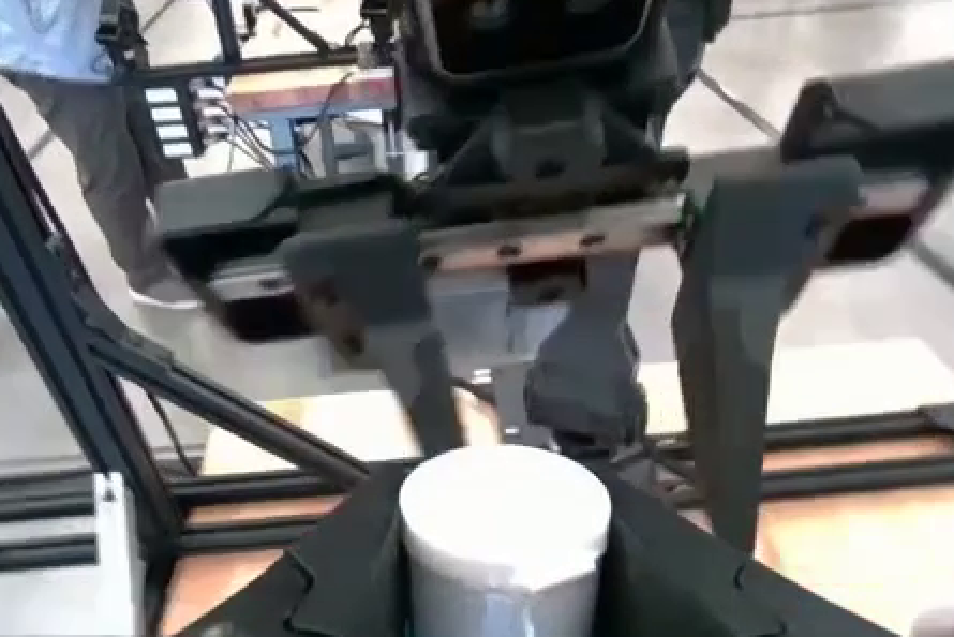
From this photo, how wide is the white cap in mm?
Approx. 26 mm
Report the depth value at the white cap. (Unit: mm)
Approx. 88 mm
